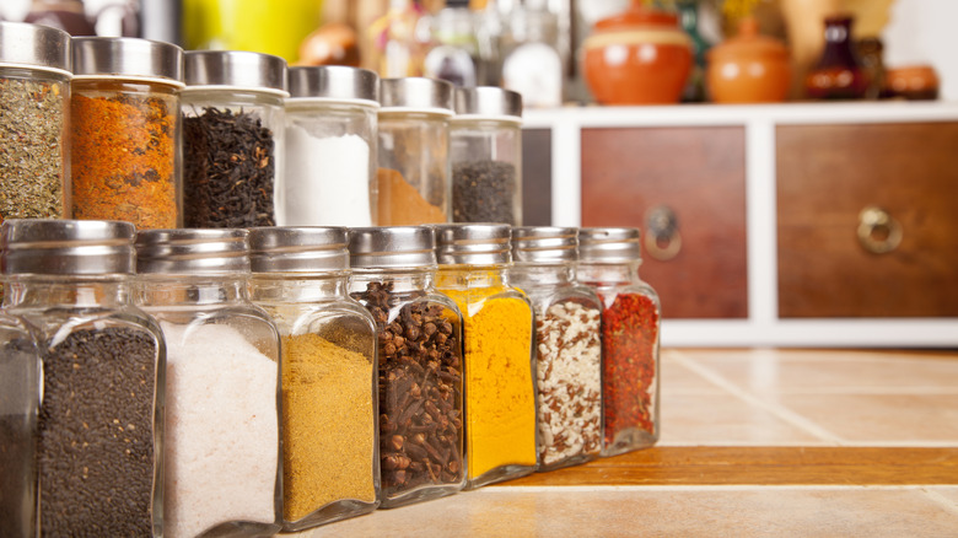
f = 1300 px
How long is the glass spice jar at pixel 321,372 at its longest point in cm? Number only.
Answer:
11.1
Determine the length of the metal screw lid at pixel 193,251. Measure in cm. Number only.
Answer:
4.0
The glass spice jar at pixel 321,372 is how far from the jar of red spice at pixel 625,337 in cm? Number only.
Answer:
16.8
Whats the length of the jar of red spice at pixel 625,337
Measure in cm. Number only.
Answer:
10.2
